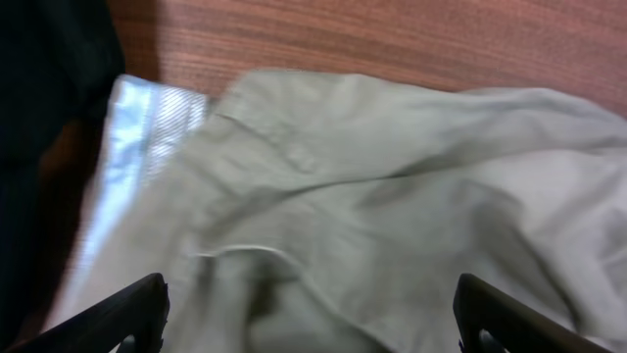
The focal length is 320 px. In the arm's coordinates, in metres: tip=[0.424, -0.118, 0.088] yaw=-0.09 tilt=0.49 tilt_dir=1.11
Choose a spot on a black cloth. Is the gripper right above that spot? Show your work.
Black cloth: pixel (62, 58)
Where the gripper would land: (281, 232)
Offset right in the picture ≈ -0.099 m
Offset up in the picture ≈ 0.084 m
Picture right, in the arm's axes = (cos(yaw), sin(yaw)) = (cos(-0.09), sin(-0.09)) = (0.996, -0.090)
Picture up, in the arm's axes = (-sin(yaw), cos(yaw)) = (0.090, 0.996)
Move = offset right × picture right + offset up × picture up = -0.099 × (0.996, -0.090) + 0.084 × (0.090, 0.996) = (-0.091, 0.093) m
New position = tip + move = (0.424, -0.118) + (-0.091, 0.093) = (0.333, -0.025) m
Distance to move = √((-0.091)² + 0.093²) = 0.130 m
Lined up (within 0.02 m)? 0.130 ≥ 0.02, so no
